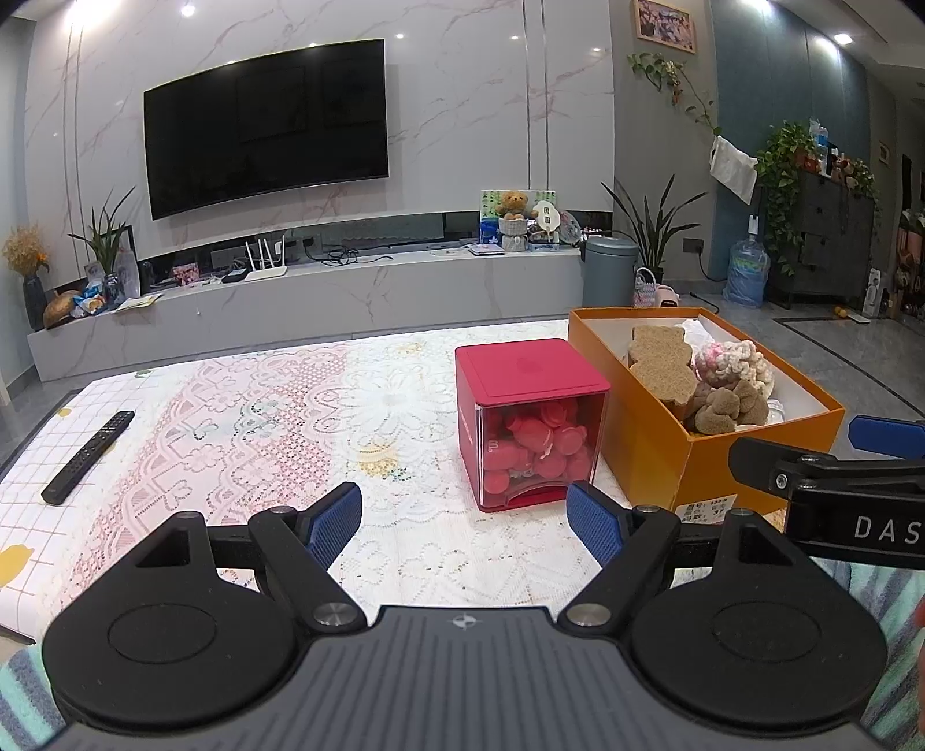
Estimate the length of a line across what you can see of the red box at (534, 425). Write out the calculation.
True span ≈ 15.8 cm
Edges: (528, 341), (541, 503)
Apparent span = sqrt((541 - 528)^2 + (503 - 341)^2) = 163 px
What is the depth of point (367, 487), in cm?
41.5
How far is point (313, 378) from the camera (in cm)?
62.7
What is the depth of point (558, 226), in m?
2.01
